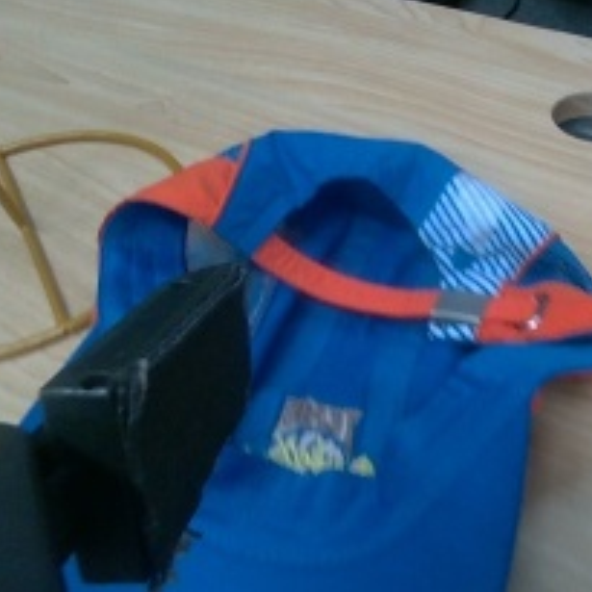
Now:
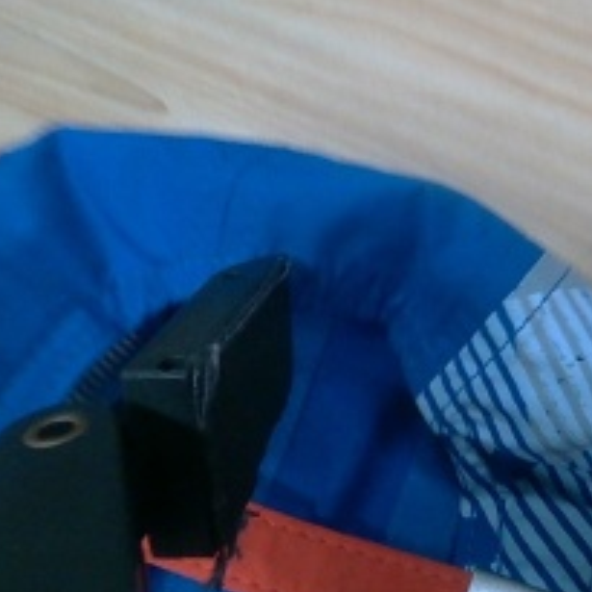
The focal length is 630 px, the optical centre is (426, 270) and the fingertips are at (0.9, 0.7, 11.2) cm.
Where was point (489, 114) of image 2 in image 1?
[456, 154]
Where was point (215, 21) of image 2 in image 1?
[312, 114]
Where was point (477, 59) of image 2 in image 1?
[451, 132]
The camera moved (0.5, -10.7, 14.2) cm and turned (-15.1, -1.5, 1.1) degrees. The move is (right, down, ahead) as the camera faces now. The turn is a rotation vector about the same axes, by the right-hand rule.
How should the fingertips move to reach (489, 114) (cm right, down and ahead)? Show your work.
Match in image 1: (456, 154)
Lens distortion: small
Without the rotation = (456, 154) rotated by (15.1, 1.5, -1.1) degrees = (472, -32)
Disparity in y = -32 − 114 = -146 px
Pixels from centre = -32 − 270 = -302 px
Depth = (focal length × move down − pixels from centre × move ahead) ÷ disparity = (630 × (-10.7) − (-302) × 14.2) ÷ (-146) = (-6741 − (-4288.4)) ÷ (-146) = -2452.6 ÷ (-146) = 16.8 cm
Right of the camera = (x − centre x) × depth ÷ focal length = (489 − 426) × 16.8 ÷ 630 = 1.7 cm
Down from the camera = (y − centre y) × depth ÷ focal length = (114 − 270) × 16.8 ÷ 630 = -4.2 cm
From the fingertips = (right, down, depth) − fingertips = (1.7, -4.2, 16.8) − (0.9, 0.7, 11.2) = (0.8, -4.9, 5.6) cm
Would closing now pinch that exact spot? no
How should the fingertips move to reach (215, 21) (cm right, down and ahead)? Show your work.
Match in image 1: (312, 114)
Lens distortion: small
Without the rotation = (312, 114) rotated by (15.1, 1.5, -1.1) degrees = (313, -76)
Disparity in x = 313 − 215 = 98 px
Pixels from centre = 313 − 426 = -113 px
Depth = (focal length × move right − pixels from centre × move ahead) ÷ disparity = (630 × 0.5 − (-113) × 14.2) ÷ 98 = (315 − (-1604.6)) ÷ 98 = 1919.6 ÷ 98 = 19.6 cm
Right of the camera = (x − centre x) × depth ÷ focal length = (215 − 426) × 19.6 ÷ 630 = -6.6 cm
Down from the camera = (y − centre y) × depth ÷ focal length = (21 − 270) × 19.6 ÷ 630 = -7.7 cm
From the fingertips = (right, down, depth) − fingertips = (-6.6, -7.7, 19.6) − (0.9, 0.7, 11.2) = (-7.5, -8.4, 8.4) cm
Would closing now pinch that exact spot? no
